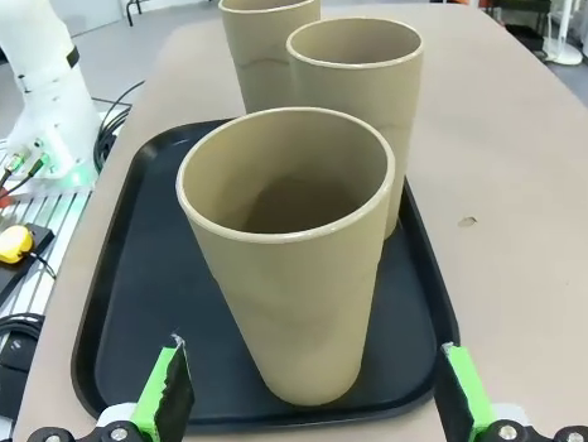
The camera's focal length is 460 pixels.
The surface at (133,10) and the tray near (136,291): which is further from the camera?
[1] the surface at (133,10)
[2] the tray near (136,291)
[1] the surface at (133,10)
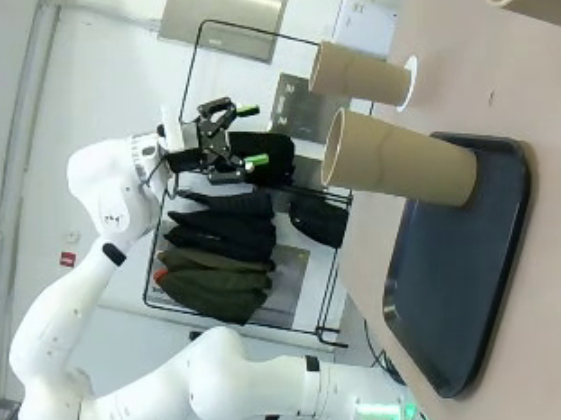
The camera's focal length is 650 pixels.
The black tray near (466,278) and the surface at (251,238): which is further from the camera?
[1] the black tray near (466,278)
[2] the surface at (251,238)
[2] the surface at (251,238)
